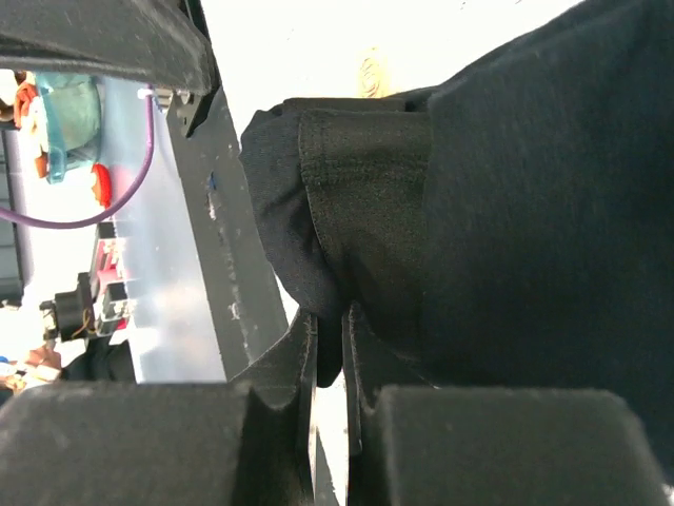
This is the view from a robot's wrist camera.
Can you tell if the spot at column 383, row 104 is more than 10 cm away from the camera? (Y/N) Y.
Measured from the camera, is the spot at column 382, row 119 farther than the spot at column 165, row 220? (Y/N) N.
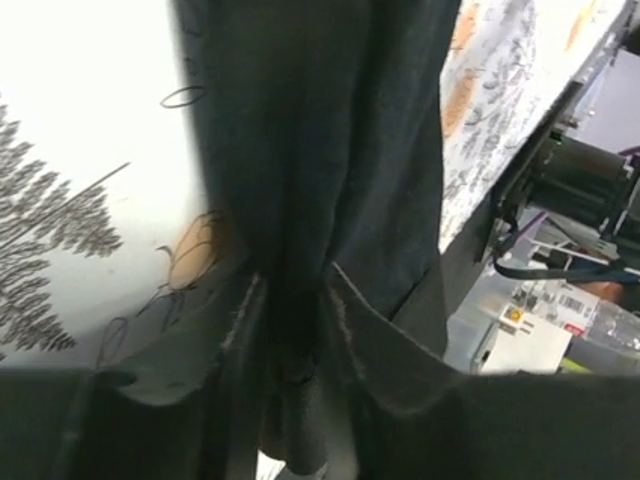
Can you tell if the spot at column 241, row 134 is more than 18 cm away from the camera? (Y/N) N.
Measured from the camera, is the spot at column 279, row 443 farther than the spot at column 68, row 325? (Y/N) Y.
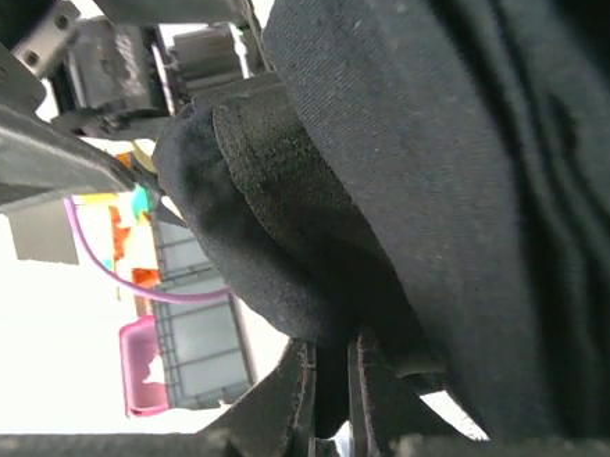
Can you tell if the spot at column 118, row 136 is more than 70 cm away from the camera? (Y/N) N.
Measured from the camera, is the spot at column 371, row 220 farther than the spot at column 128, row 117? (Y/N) N.
